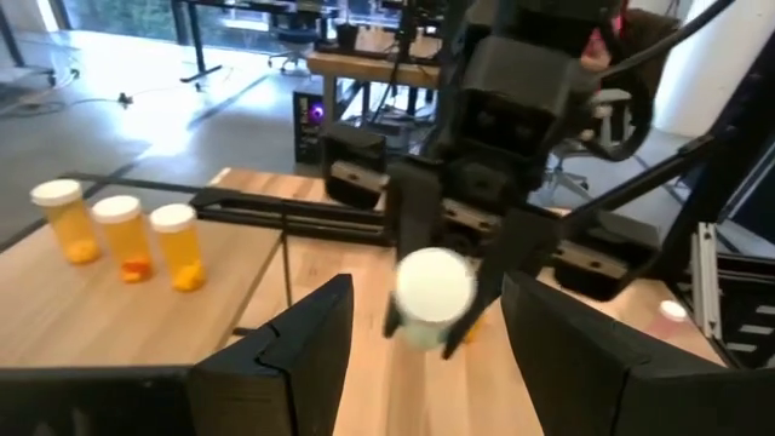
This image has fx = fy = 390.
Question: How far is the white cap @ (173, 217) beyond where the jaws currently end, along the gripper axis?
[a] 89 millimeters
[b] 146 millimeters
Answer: [b]

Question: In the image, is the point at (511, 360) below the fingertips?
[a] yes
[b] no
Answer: [a]

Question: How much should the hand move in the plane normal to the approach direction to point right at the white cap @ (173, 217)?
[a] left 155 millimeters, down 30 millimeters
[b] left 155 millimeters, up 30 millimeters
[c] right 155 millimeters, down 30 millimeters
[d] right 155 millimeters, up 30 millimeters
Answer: [a]

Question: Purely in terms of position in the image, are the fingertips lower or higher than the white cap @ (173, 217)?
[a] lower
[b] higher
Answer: [a]

